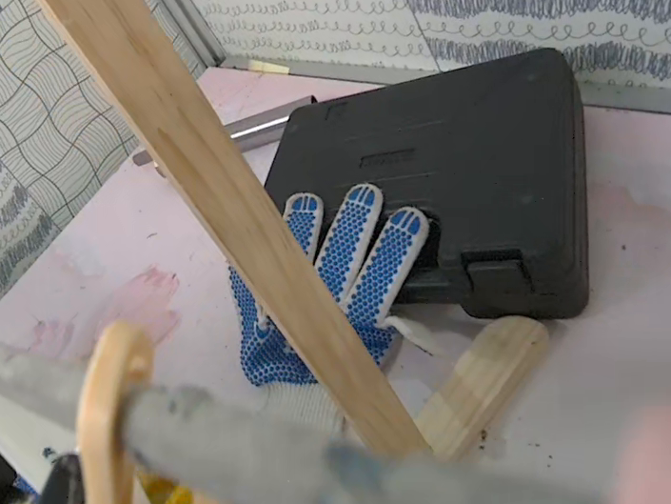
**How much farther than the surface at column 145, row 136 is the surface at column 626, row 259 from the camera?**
0.258 meters.

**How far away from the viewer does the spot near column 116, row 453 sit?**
0.074 meters.

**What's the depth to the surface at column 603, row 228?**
0.491 meters.

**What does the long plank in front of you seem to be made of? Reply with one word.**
Wood

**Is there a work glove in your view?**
Yes, there is.

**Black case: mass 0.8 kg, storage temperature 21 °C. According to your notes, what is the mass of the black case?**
The black case has a mass of 0.8 kg.

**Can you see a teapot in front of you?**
No, there is no teapot in view.

